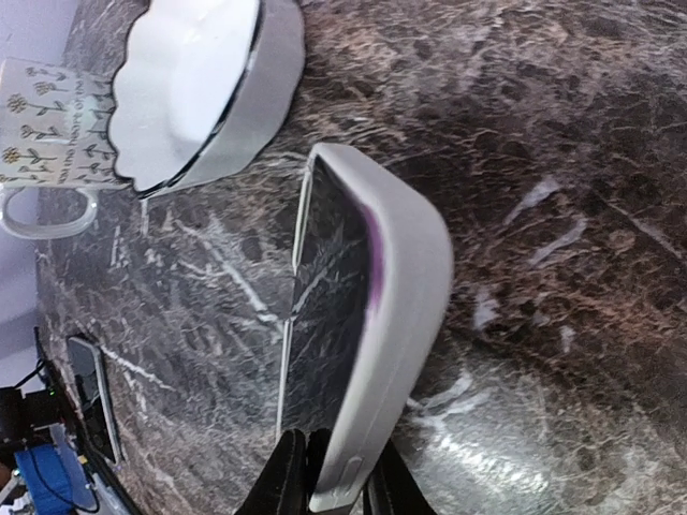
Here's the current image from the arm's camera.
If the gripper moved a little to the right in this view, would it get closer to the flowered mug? no
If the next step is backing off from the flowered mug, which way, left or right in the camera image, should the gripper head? right
